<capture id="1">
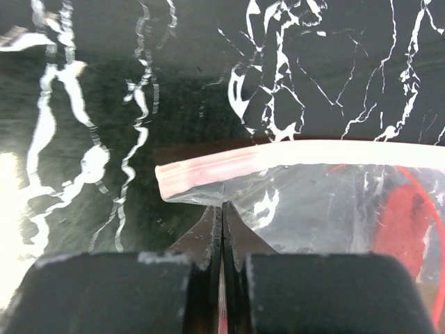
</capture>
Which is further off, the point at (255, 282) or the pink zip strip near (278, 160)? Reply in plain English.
Farther: the pink zip strip near (278, 160)
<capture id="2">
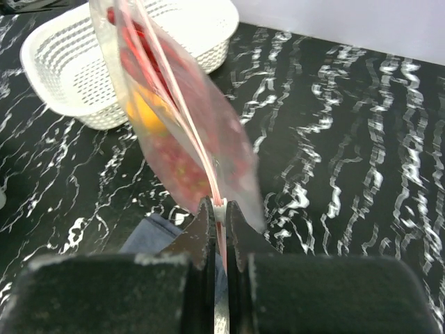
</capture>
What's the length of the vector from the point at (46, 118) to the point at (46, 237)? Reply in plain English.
I get 0.228 m.
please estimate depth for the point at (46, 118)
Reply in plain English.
Roughly 0.506 m.
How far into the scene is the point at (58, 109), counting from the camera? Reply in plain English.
It's roughly 0.404 m from the lens.
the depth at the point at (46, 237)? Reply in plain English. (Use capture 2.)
Roughly 0.413 m.
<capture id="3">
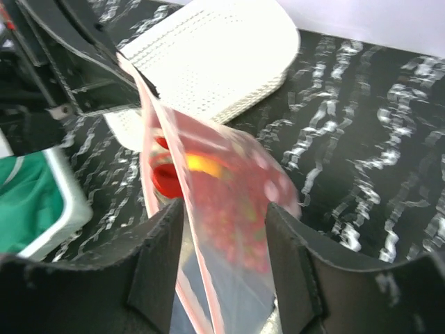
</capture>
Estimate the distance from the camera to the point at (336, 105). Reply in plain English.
Looks like 0.486 m.
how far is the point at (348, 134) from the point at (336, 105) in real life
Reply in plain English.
The distance is about 0.060 m.
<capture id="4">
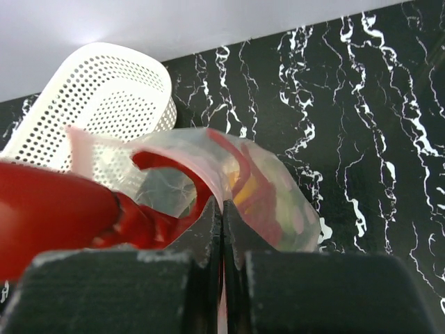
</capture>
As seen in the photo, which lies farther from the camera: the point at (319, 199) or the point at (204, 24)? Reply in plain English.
The point at (204, 24), it's more distant.
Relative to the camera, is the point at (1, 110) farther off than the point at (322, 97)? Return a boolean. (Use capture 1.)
False
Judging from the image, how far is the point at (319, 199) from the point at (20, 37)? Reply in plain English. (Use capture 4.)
I get 0.563 m.
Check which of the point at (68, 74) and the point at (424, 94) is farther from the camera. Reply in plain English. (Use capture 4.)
The point at (68, 74) is deeper.
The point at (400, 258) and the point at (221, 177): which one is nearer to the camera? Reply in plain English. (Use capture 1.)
Looks like the point at (221, 177).
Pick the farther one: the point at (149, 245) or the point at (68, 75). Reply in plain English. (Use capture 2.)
The more distant is the point at (68, 75).
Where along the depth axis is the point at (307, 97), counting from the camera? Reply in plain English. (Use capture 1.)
0.172 m or so.
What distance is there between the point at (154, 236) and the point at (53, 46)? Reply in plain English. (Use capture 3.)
Estimated: 0.208 m.
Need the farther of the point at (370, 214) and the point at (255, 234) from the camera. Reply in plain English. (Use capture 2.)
The point at (370, 214) is further away.
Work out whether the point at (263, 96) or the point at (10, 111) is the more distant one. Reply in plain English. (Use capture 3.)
It would be the point at (263, 96).
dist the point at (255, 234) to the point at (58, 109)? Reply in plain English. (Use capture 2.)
Close to 0.419 m.
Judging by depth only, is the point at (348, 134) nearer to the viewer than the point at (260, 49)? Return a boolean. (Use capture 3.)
True
